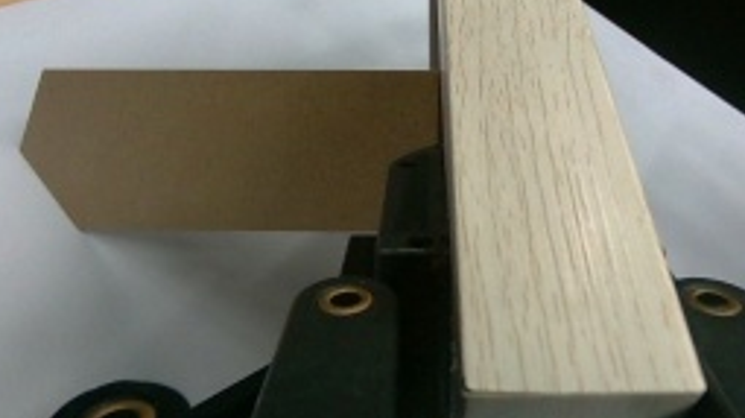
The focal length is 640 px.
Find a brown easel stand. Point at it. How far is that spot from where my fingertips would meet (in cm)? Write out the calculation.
Where the fingertips would meet: pixel (490, 217), depth ≈ 11.2 cm
Brown easel stand: pixel (229, 147), depth ≈ 23.6 cm
Forward = object depth − fingertip depth = 23.6 − 11.2 = 12.4 cm
Right of the fingertips ≈ -8.5 cm
Down from the fingertips ≈ -1.9 cm
Distance = √(forward² + right² + down²) = √(12.4² + (-8.5)² + (-1.9)²) = 15.2 cm
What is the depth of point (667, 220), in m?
0.394
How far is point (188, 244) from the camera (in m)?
0.257
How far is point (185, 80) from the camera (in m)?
0.238
